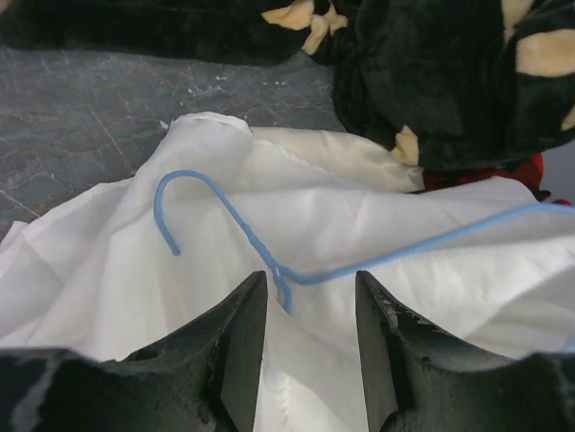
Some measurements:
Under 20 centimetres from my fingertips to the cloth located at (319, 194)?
yep
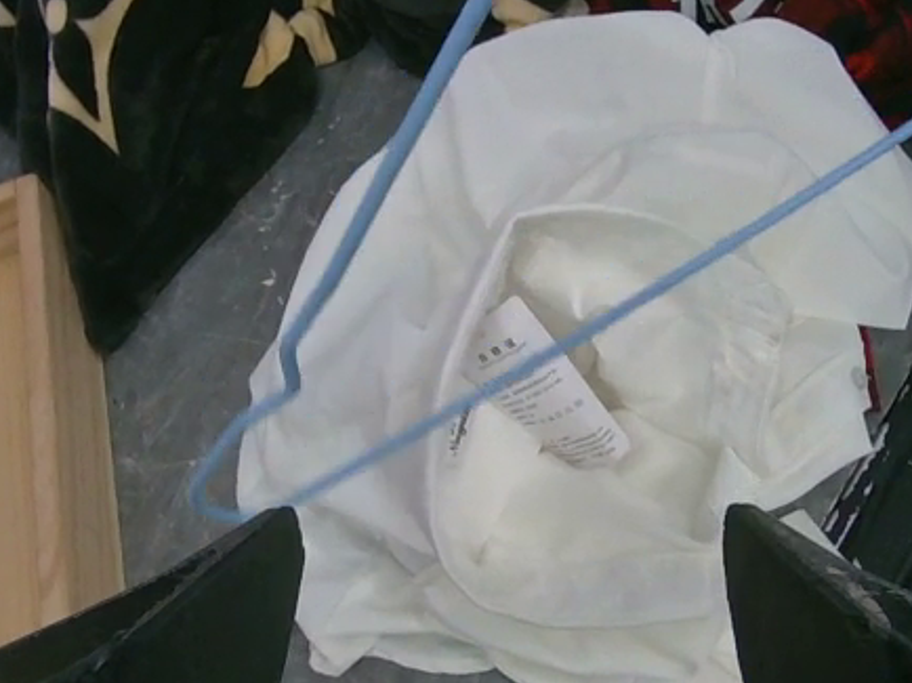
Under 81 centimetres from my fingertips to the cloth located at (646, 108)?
yep
